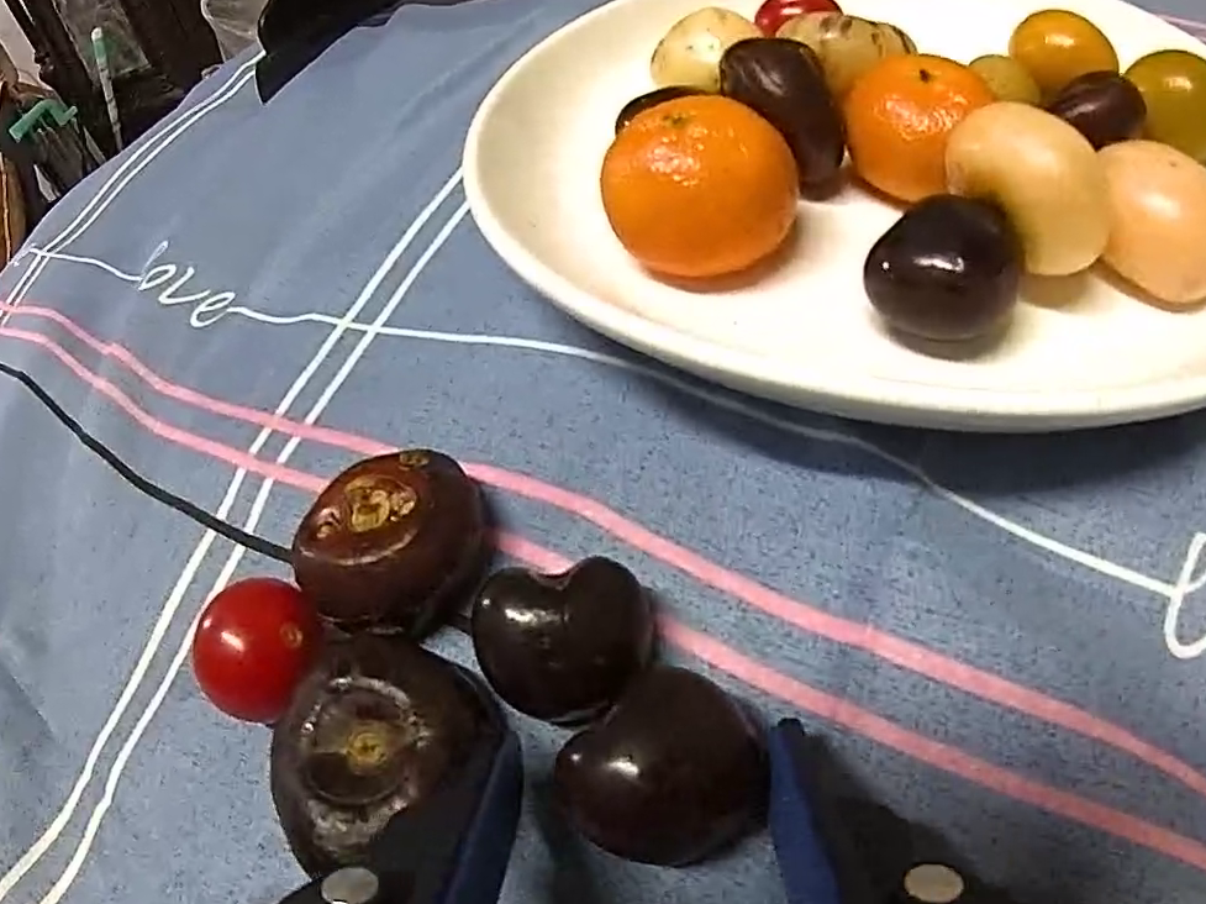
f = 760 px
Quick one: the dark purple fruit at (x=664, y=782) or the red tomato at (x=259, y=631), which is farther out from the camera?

The red tomato

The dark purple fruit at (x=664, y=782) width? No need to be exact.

About 3cm

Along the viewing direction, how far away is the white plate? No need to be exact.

About 14cm

